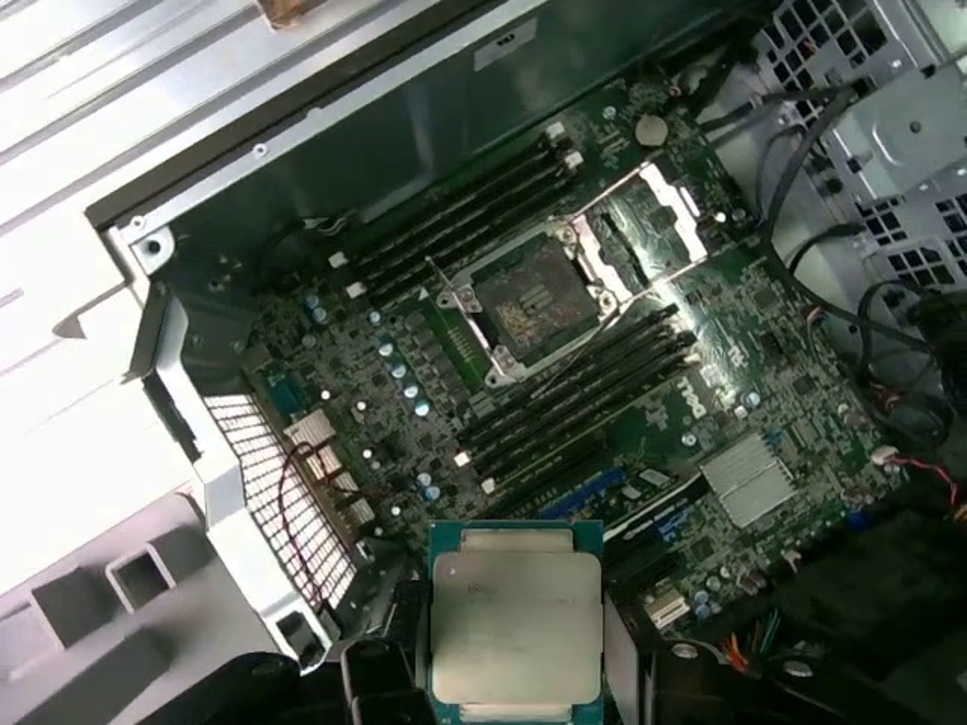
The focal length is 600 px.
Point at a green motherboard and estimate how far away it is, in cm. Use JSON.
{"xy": [522, 346], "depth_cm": 35.8}
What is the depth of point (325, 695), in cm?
10.2
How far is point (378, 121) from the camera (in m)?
0.253
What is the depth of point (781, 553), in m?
0.364
